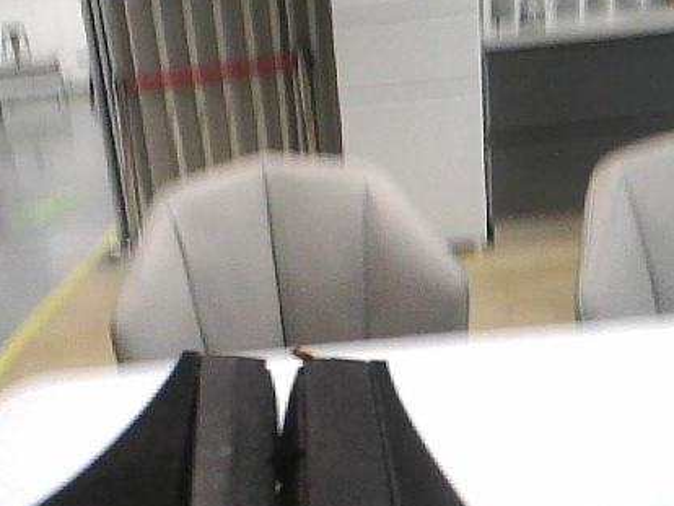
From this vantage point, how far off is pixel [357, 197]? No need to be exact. about 117 centimetres
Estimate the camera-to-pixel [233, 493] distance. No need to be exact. about 8 centimetres
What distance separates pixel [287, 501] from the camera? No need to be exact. about 9 centimetres
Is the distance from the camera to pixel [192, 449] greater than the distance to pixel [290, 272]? nope
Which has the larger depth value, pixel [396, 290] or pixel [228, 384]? pixel [396, 290]
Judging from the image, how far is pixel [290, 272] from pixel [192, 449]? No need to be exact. about 110 centimetres
